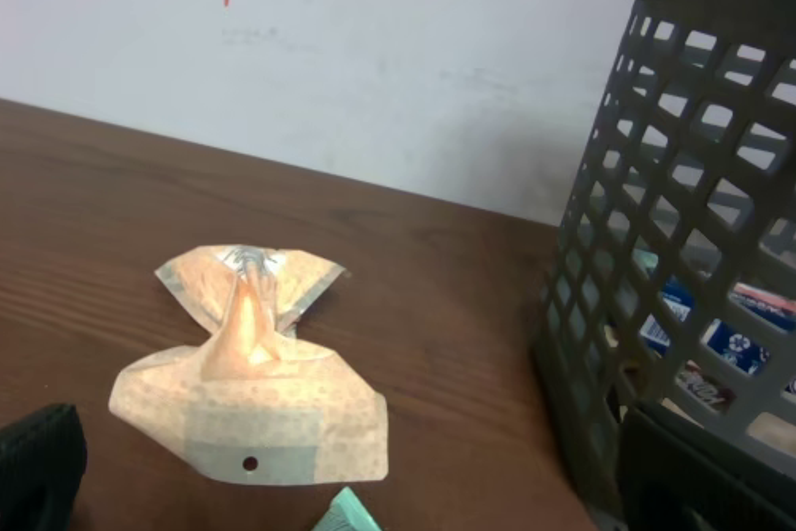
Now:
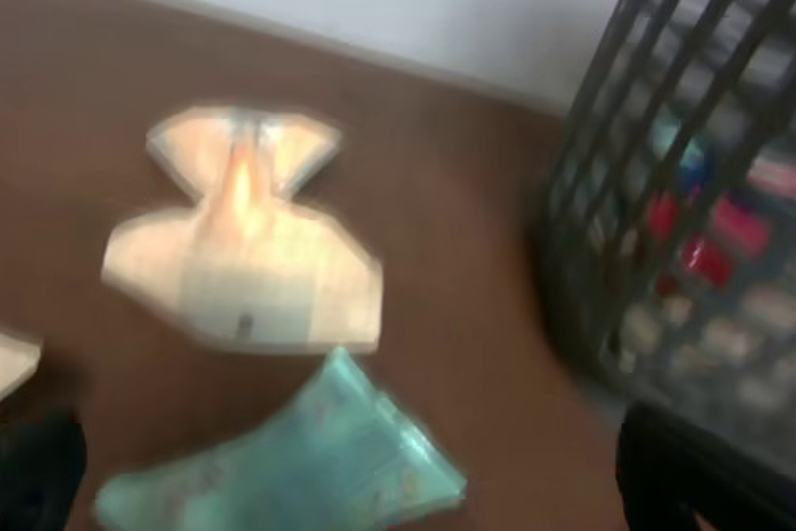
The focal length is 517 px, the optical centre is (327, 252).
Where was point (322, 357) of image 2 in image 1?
[329, 499]
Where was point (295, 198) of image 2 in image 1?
[298, 333]
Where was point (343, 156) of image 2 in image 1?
[345, 285]
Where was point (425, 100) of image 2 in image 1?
[421, 227]
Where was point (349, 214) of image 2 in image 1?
[352, 344]
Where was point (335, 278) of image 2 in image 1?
[339, 416]
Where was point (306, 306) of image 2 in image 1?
[311, 447]
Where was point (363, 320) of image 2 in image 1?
[370, 459]
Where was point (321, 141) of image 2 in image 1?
[322, 275]
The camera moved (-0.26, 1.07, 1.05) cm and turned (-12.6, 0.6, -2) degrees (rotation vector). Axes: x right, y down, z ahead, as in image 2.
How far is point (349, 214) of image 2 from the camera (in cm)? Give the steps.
Match in image 1: (352, 344)
Lens distortion: small
With the camera's turn undone = (352, 344) rotated by (12.6, -0.6, 2) degrees = (345, 230)
Parallax in y = 230 - 214 = 16 px
Pixels from centre = 230 - 252 = -22 px
Depth = (focal length · move down - pixels from centre · move ahead) / parallax = (517 · 1.07 - (-22) · 1.05) / 16 = (553.19 - (-23.1)) / 16 = 576.29 / 16 = 36.0 cm
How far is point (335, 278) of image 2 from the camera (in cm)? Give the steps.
Match in image 1: (339, 416)
Lens distortion: small
With the camera's turn undone = (339, 416) rotated by (12.6, -0.6, 2) degrees = (330, 297)
Parallax in y = 297 - 278 = 19 px
Pixels from centre = 297 - 252 = 45 px
Depth = (focal length · move down - pixels from centre · move ahead) / parallax = (517 · 1.07 - 45 · 1.05) / 19 = (553.19 - 47.25) / 19 = 505.94 / 19 = 26.6 cm
